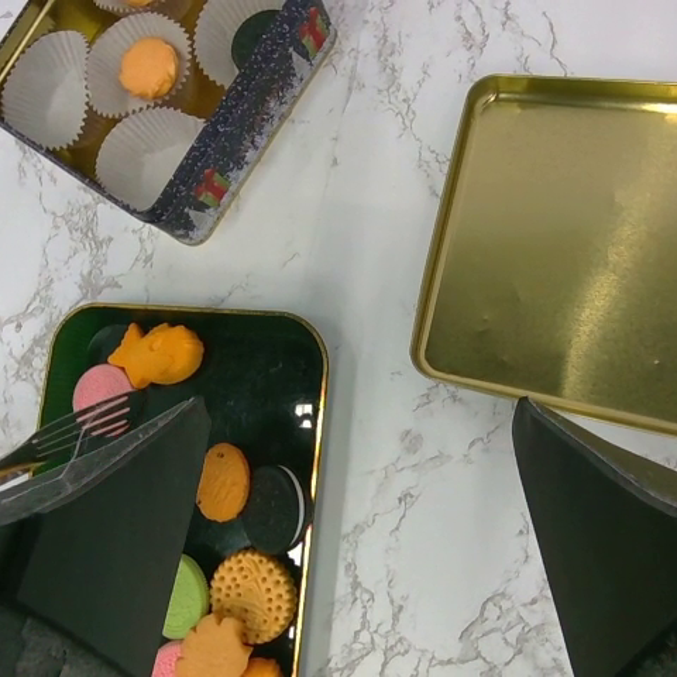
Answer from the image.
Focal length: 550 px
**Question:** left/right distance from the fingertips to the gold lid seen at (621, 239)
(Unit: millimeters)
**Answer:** Right: 136 millimeters

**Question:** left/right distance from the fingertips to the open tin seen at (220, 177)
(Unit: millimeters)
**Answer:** Left: 81 millimeters

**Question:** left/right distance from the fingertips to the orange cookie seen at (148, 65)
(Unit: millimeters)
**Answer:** Left: 136 millimeters

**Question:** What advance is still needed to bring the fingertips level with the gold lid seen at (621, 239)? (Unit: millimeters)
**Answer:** 142 millimeters

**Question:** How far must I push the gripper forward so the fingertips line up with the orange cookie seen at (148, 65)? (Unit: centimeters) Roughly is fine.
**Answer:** 28 centimeters

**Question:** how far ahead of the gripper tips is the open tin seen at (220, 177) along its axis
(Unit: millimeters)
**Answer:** 202 millimeters

